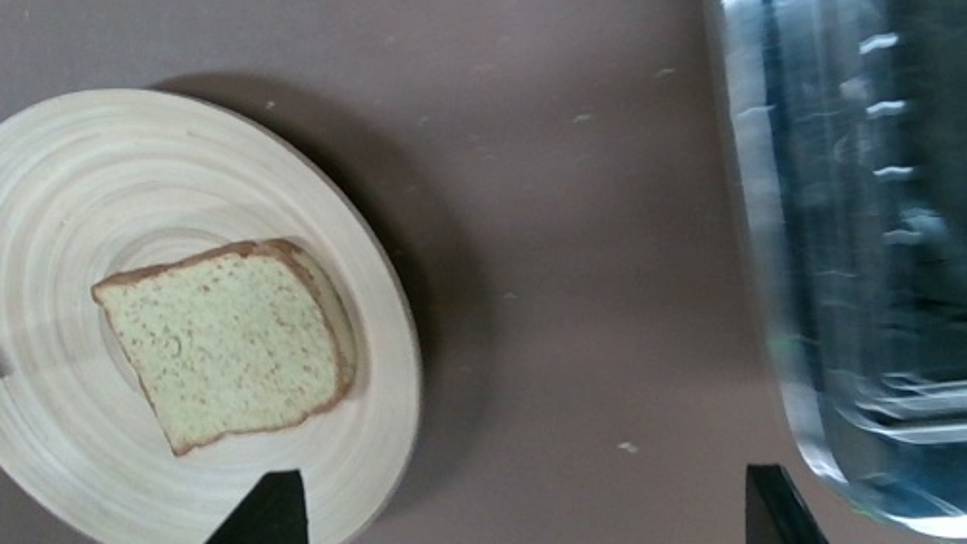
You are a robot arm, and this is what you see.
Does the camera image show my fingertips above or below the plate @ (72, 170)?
below
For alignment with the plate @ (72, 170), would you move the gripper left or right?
left
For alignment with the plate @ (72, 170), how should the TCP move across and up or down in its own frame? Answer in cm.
left: 27.4, up: 5.2
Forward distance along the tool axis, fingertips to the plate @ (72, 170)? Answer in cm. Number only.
26.7
